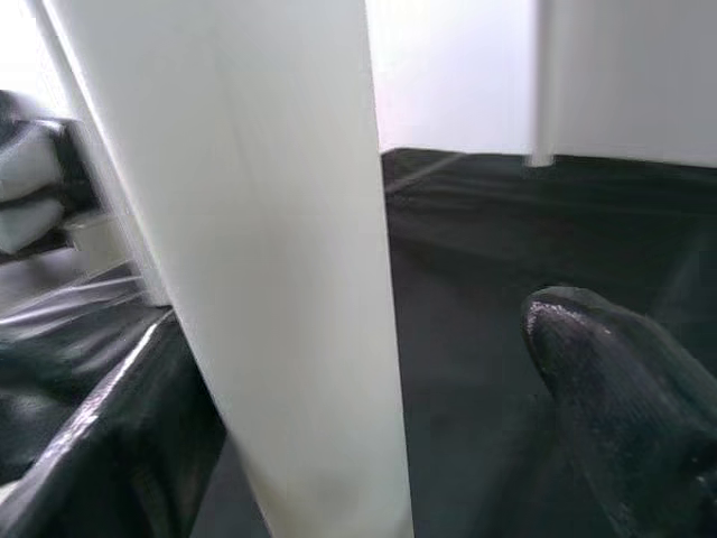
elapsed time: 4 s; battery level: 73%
**distance camera the spot at x=280, y=246
Answer in a sentence.**
The camera is 5.9 cm from the spot at x=280, y=246.

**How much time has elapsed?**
4 seconds

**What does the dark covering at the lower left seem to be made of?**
It looks like a shiny black plastic or vinyl-like sheet.

**Which is farther away in this picture, the point at x=58, y=206 or the point at x=362, y=207? Answer in a sentence.**
The point at x=58, y=206 is deeper.

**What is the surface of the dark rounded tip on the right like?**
It has a fine, ribbed-looking texture with a few shiny specks near its end.

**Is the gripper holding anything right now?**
It doesn't seem to be, as the dark fingertip on the right has open space beside it.

